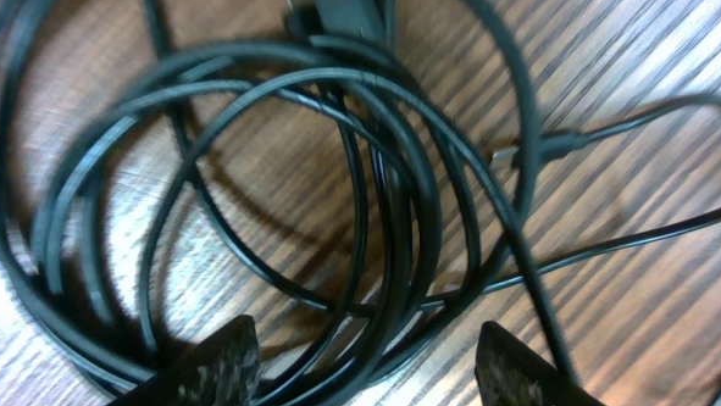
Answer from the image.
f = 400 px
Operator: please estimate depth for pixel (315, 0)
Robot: 10 cm
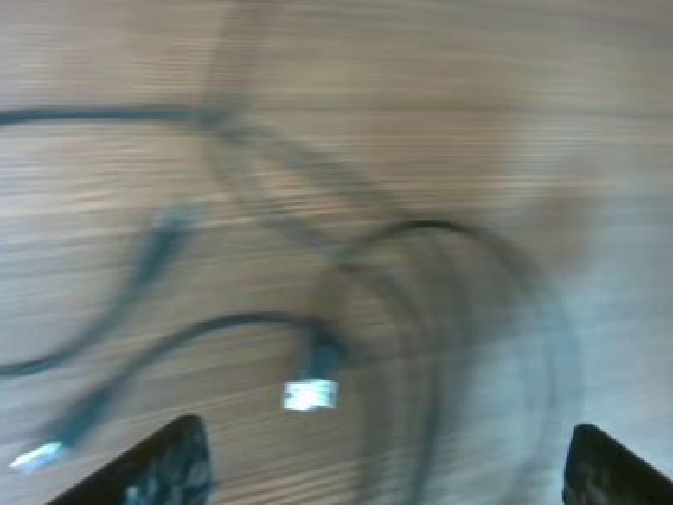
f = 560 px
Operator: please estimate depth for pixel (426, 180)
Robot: 31 cm
